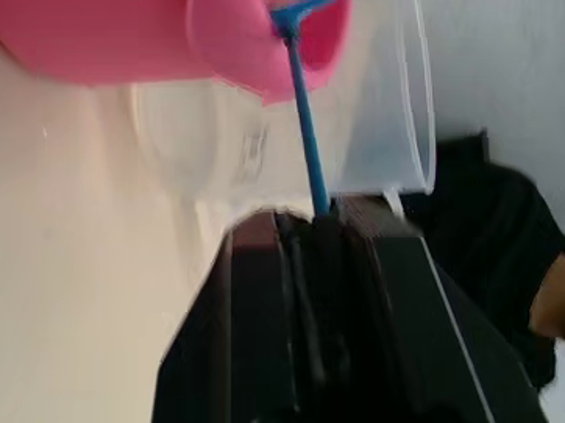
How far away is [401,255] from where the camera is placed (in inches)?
2.70

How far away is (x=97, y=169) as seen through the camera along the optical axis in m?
0.23

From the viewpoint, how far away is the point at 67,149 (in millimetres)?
216

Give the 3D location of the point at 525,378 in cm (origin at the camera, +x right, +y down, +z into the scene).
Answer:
(2.4, 1.7, 6.3)

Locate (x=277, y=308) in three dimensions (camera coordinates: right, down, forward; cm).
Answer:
(-0.1, 1.0, 6.5)

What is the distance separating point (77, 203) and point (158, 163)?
0.05 metres

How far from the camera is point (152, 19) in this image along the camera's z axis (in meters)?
0.15

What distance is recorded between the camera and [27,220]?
194mm

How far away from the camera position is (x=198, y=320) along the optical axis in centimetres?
6.6

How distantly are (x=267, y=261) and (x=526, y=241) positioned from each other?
36.14 inches

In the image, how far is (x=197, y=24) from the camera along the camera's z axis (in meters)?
0.14

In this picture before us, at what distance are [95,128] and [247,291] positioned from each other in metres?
0.18

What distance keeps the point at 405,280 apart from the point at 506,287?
90.1 centimetres

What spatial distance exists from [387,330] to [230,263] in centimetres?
2.0

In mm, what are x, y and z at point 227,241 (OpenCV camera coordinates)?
(-7, 4, 77)

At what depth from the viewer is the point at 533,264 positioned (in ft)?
2.99

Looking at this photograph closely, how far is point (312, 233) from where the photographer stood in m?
0.08
